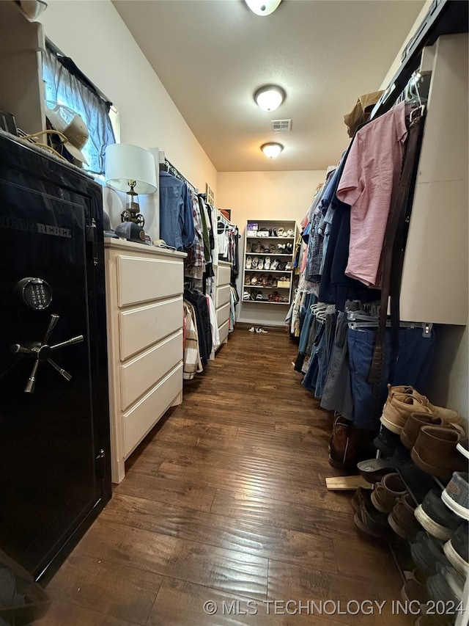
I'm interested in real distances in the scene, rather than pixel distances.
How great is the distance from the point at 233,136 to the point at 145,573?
394 cm

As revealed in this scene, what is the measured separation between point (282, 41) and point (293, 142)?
1441mm

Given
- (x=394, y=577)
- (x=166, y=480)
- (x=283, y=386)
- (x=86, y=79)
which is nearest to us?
(x=394, y=577)

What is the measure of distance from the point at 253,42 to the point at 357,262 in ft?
6.70

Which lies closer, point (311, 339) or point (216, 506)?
point (216, 506)

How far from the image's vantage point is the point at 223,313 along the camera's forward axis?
10.1 ft

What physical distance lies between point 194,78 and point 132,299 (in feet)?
7.75

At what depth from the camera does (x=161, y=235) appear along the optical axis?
198cm

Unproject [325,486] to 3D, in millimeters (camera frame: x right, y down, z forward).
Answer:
(450, 864, 1174)

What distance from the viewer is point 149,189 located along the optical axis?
5.47 feet

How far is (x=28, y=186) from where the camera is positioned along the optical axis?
0.64m

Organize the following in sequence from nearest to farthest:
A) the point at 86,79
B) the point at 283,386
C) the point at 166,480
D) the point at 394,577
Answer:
the point at 394,577 → the point at 166,480 → the point at 86,79 → the point at 283,386

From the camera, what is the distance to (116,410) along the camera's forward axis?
1055 mm

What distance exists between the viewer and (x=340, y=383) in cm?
110

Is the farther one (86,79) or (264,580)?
(86,79)

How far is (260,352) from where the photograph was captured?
3082 millimetres

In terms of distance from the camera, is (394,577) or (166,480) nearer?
(394,577)

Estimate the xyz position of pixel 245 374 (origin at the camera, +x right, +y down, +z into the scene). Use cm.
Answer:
(12, 63, 241)

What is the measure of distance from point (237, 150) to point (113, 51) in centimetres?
207

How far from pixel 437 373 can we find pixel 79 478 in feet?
4.98

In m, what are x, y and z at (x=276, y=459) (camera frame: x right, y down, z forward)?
(0.24, 0.83, 1.34)

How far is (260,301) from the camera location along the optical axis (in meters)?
4.38

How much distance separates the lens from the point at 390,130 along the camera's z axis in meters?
0.93
